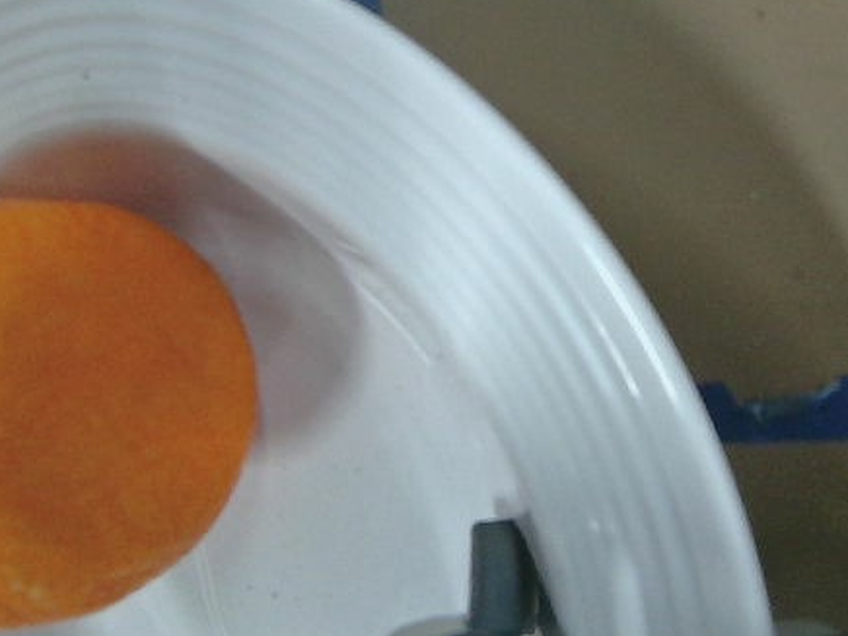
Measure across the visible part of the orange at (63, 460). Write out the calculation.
Real size ≈ 6.6 cm
Opposite edges: (63, 201), (63, 619)
Apparent size = 619 - 201 = 418 px
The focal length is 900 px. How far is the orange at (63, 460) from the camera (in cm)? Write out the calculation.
Distance = focal length × real size / apparent size = 900 × 6.6 / 418 = 14.2 cm
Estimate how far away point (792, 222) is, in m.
0.129
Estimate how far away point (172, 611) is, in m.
0.192
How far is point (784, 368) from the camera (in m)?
0.132
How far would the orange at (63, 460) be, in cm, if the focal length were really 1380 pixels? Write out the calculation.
Distance = focal length × real size / apparent size = 1380 × 6.6 / 418 = 21.8 cm
